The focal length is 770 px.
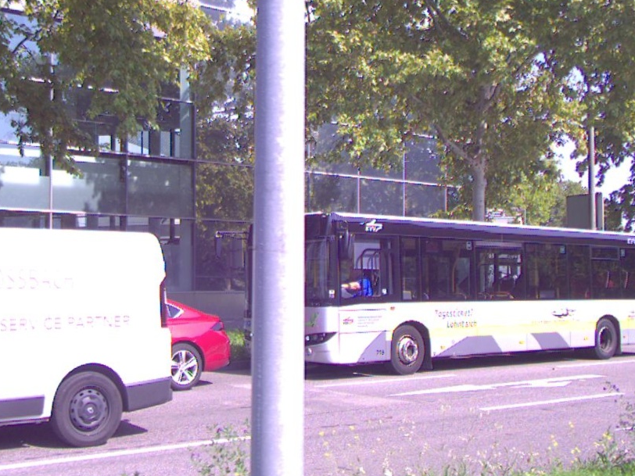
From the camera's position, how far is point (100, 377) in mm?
6838

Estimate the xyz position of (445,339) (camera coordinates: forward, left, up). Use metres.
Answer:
(14.34, -2.26, -1.78)

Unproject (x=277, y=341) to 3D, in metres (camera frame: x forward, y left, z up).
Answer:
(2.45, 0.13, -0.32)

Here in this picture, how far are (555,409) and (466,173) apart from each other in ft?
43.5

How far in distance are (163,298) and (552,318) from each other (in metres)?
11.1

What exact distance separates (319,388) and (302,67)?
351 inches

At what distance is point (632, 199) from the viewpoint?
109ft

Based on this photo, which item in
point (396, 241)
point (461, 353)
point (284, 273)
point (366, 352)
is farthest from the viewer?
point (461, 353)

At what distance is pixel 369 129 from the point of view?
17.6 m

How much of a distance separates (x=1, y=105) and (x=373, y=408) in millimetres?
13515

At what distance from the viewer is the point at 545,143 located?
23.2 m

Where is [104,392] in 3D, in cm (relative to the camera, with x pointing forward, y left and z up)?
(684, 196, -136)

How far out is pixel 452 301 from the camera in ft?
47.6

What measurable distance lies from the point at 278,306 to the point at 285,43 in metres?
0.82

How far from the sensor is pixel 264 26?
2502 millimetres

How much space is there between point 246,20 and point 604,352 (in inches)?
644

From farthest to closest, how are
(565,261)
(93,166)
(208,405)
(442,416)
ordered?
1. (93,166)
2. (565,261)
3. (208,405)
4. (442,416)

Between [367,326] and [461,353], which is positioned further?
[461,353]

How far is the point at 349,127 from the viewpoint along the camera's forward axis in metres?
17.6

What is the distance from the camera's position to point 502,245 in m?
18.4

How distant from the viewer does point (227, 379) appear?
11784mm

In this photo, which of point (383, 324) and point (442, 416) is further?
point (383, 324)

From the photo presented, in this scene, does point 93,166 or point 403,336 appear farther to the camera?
point 93,166
